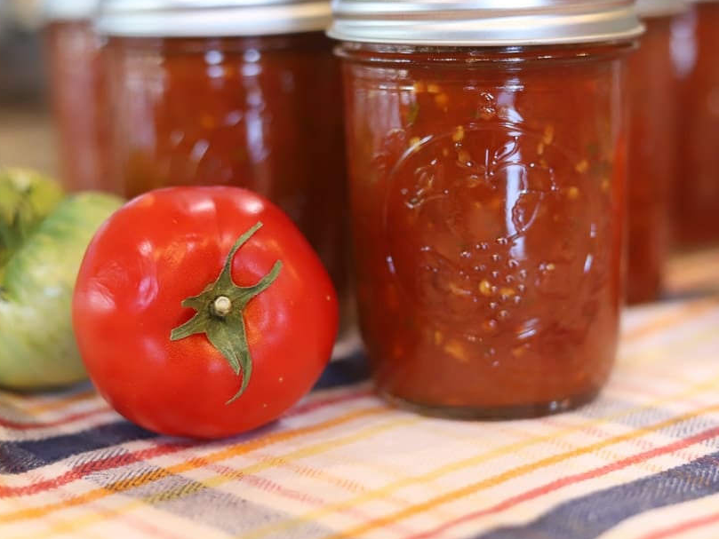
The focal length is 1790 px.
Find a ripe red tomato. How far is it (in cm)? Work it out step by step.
Location: (202, 313)
Opposite edges: (76, 281), (332, 344)
Span in the image = sqrt((332 - 76)^2 + (344 - 281)^2) = 264 px
True span: about 6.0 cm
Depth = focal length * true span / span in the image = 1790 * 6.0 / 264 = 40.7 cm
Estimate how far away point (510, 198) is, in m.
0.411
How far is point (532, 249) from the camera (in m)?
0.414
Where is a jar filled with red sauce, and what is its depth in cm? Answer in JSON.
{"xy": [487, 180], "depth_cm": 41.1}
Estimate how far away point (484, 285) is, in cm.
41.5
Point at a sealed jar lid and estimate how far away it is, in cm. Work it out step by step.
Location: (486, 5)
Opposite edges: (334, 8), (633, 3)
Span in the image = sqrt((633 - 334)^2 + (8 - 3)^2) = 299 px
True span: about 6.8 cm
Depth = focal length * true span / span in the image = 1790 * 6.8 / 299 = 40.7 cm
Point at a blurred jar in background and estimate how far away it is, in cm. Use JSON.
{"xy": [230, 88], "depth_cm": 45.6}
